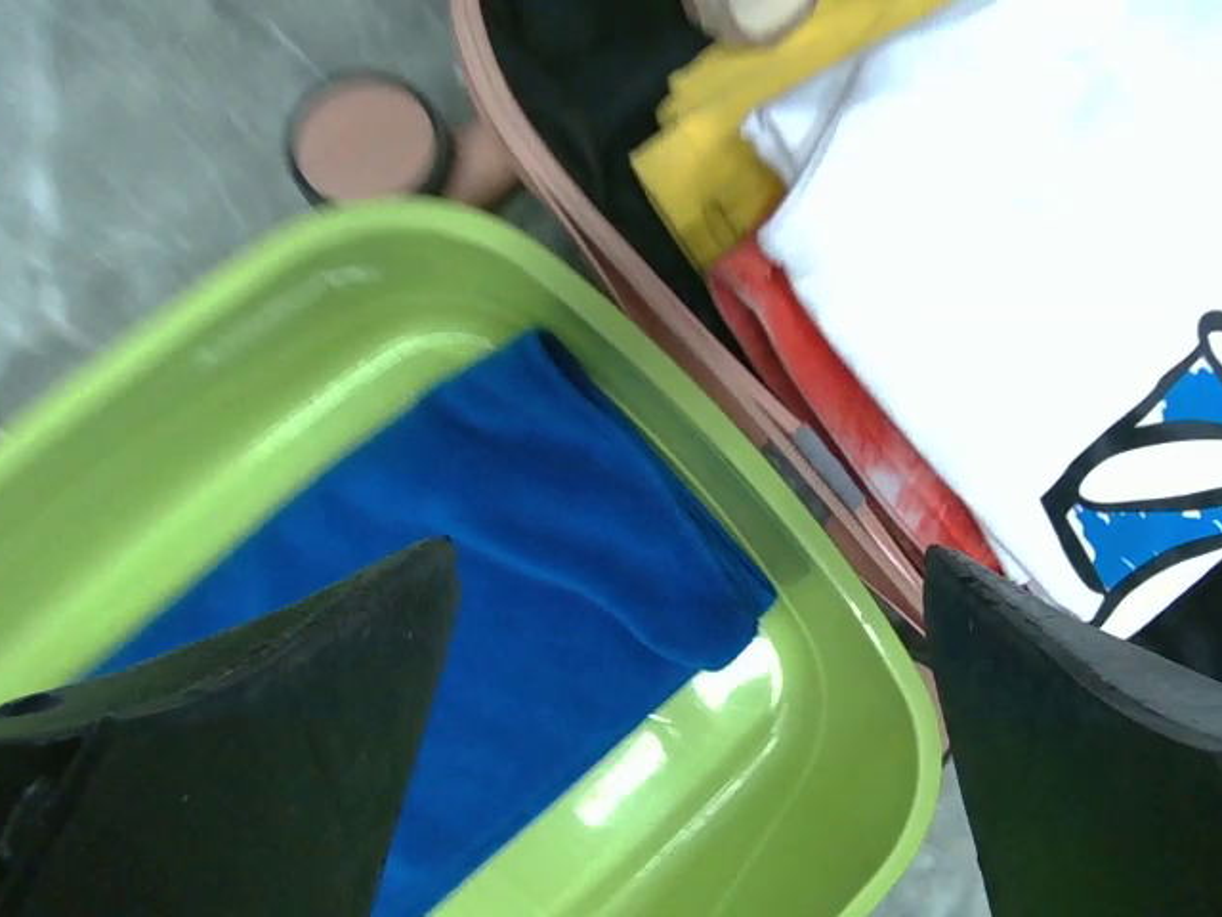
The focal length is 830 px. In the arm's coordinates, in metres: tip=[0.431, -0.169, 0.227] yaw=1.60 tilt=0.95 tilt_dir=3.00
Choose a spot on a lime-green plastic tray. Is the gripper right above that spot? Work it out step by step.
Lime-green plastic tray: pixel (753, 810)
Where the gripper would land: (607, 527)
Error right in the picture ≈ 0.061 m
Error up in the picture ≈ -0.114 m
Picture right, in the arm's axes = (cos(yaw), sin(yaw)) = (cos(1.60), sin(1.60)) = (-0.029, 1.000)
Picture up, in the arm's axes = (-sin(yaw), cos(yaw)) = (-1.000, -0.029)
Move = error right × picture right + error up × picture up = 0.061 × (-0.029, 1.000) + (-0.114) × (-1.000, -0.029) = (0.112, 0.064) m
New position = tip + move = (0.431, -0.169) + (0.112, 0.064) = (0.543, -0.105) m
Distance to move = √(0.112² + 0.064²) = 0.129 m
Lined up (within 0.02 m)? 0.129 ≥ 0.02, so no
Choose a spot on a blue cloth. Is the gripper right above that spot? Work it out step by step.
Blue cloth: pixel (617, 597)
Where the gripper would land: (607, 527)
Error right in the picture ≈ 0.004 m
Error up in the picture ≈ -0.025 m
Picture right, in the arm's axes = (cos(yaw), sin(yaw)) = (cos(1.60), sin(1.60)) = (-0.029, 1.000)
Picture up, in the arm's axes = (-sin(yaw), cos(yaw)) = (-1.000, -0.029)
Move = error right × picture right + error up × picture up = 0.004 × (-0.029, 1.000) + (-0.025) × (-1.000, -0.029) = (0.025, 0.005) m
New position = tip + move = (0.431, -0.169) + (0.025, 0.005) = (0.456, -0.164) m
Distance to move = √(0.025² + 0.005²) = 0.025 m
Lined up (within 0.02 m)? 0.025 ≥ 0.02, so no
